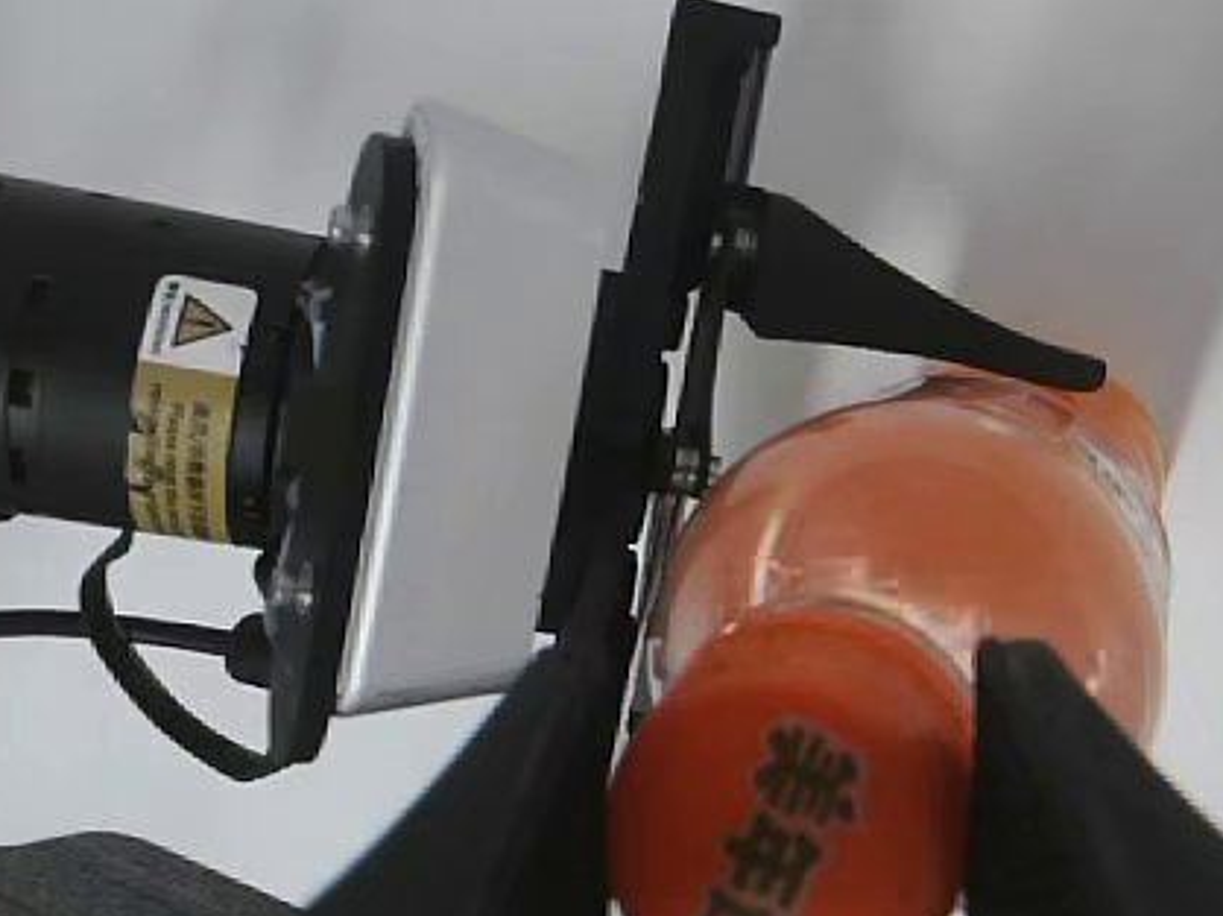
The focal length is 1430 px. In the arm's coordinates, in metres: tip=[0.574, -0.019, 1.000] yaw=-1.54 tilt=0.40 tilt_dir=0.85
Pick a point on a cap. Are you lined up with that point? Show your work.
Cap: at (791, 817)
Where the gripper would land: (797, 757)
Error right in the image ≈ 0.002 m
Error up in the image ≈ -0.001 m
Image right, in the arm's axes = (cos(yaw), sin(yaw)) = (cos(-1.54), sin(-1.54)) = (0.031, -1.000)
Image up, in the arm's axes = (-sin(yaw), cos(yaw)) = (1.000, 0.031)
Move = error right × image right + error up × image up = 0.002 × (0.031, -1.000) + (-0.001) × (1.000, 0.031) = (-0.001, -0.002) m
Target = tip + move = (0.574, -0.019) + (-0.001, -0.002) = (0.573, -0.021) m
Length of the move = √((-0.001)² + (-0.002)²) = 0.002 m
Lined up (within 0.02 m)? 0.002 < 0.02, so yes
